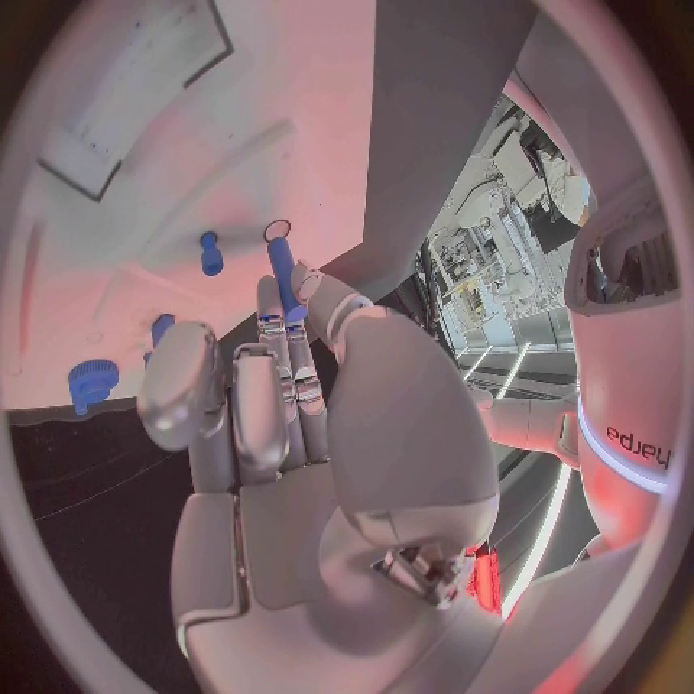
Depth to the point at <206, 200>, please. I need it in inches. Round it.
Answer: Estimated at 3 in.
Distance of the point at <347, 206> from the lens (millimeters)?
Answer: 164 mm, roughly.
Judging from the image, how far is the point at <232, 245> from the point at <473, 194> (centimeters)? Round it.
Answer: They're about 279 cm apart.
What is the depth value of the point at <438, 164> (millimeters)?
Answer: Approximately 162 mm.
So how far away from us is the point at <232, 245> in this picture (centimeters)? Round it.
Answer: I'd estimate 12 cm.
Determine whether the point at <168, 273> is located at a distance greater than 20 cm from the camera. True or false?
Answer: False
